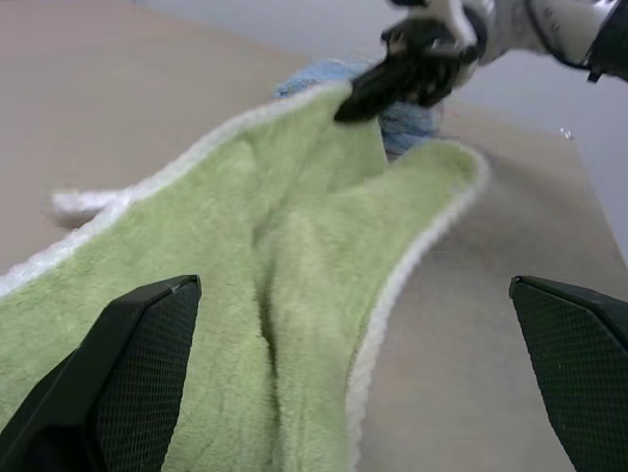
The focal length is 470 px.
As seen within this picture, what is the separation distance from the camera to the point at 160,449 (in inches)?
3.02

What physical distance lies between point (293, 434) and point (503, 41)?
13.30 inches

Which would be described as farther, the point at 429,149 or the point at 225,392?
the point at 429,149

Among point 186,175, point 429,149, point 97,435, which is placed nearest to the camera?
point 97,435

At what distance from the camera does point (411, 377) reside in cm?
21.3

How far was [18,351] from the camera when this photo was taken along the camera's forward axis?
0.559ft

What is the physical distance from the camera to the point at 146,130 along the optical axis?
0.365 metres

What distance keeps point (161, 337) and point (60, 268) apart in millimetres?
162

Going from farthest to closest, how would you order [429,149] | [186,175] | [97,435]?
[429,149] → [186,175] → [97,435]

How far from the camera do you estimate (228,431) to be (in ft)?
0.515

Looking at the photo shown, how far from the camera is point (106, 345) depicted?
67mm

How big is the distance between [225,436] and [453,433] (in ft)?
0.315

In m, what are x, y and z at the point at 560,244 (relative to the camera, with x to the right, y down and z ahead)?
(0.192, 0.007, 0.369)

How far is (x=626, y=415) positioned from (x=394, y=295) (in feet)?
0.618

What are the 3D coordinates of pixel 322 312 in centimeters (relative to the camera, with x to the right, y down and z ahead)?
(0.4, 3.5, 21.5)

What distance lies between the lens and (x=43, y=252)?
22.0 cm

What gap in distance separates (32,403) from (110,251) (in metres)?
0.178

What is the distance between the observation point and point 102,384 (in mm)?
61

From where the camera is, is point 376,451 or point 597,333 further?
point 376,451

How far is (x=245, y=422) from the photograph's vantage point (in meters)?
0.162

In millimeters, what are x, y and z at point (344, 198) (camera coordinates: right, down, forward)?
(19, -24, 308)

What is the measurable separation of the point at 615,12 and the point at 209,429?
1.166 ft

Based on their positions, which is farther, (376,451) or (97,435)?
(376,451)
